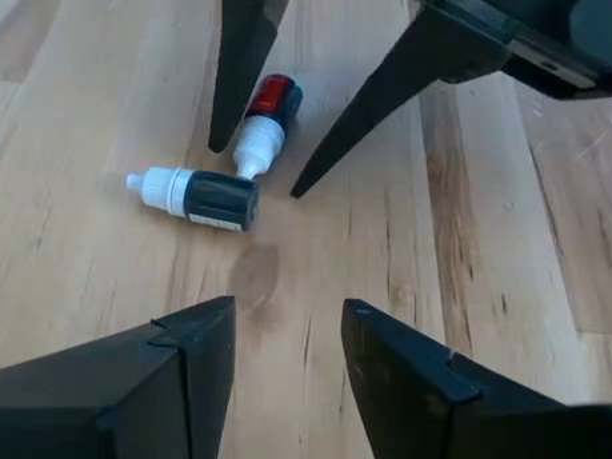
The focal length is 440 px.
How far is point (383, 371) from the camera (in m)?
0.08
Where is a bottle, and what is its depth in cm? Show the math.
Location: (276, 104)
Edge pixels: (245, 118), (284, 136)
Size in the image = √((284 − 245)² + (136 − 118)²) = 43 px
Real size ≈ 1.7 cm
Distance from the camera = focal length × real size / size in the image = 440 × 1.7 / 43 = 17.4 cm
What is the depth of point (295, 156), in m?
0.18
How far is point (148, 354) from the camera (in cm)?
6.4
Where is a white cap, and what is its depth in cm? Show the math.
Location: (262, 138)
Edge pixels: (238, 142), (276, 155)
Size in the image = √((276 − 238)² + (155 − 142)²) = 40 px
Real size ≈ 1.5 cm
Distance from the camera = focal length × real size / size in the image = 440 × 1.5 / 40 = 16.5 cm
